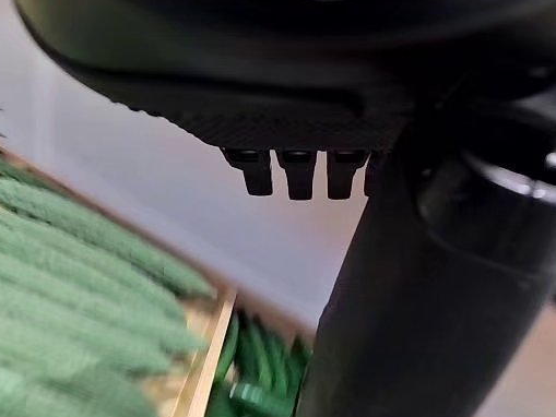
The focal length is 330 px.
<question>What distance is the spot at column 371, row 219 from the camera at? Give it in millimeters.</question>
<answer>65</answer>
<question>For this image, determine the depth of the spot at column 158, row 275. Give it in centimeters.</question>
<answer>53.6</answer>
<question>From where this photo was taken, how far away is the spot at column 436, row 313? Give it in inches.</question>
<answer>2.2</answer>
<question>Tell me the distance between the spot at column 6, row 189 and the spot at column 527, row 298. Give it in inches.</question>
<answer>22.5</answer>
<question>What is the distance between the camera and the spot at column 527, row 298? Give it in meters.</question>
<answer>0.051</answer>
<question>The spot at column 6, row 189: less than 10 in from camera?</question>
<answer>no</answer>
